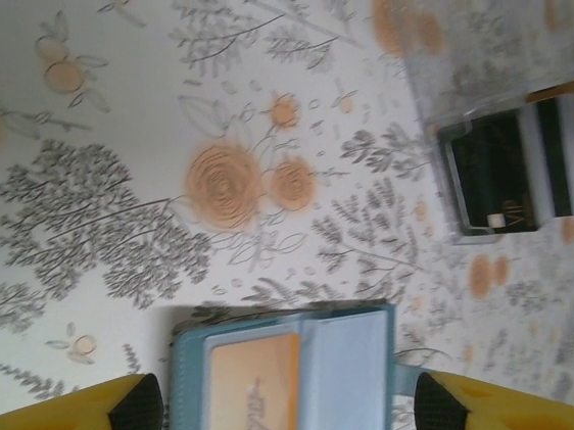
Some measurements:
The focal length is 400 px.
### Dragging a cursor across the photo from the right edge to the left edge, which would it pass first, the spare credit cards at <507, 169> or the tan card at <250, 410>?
the spare credit cards

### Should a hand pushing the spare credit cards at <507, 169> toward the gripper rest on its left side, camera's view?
no

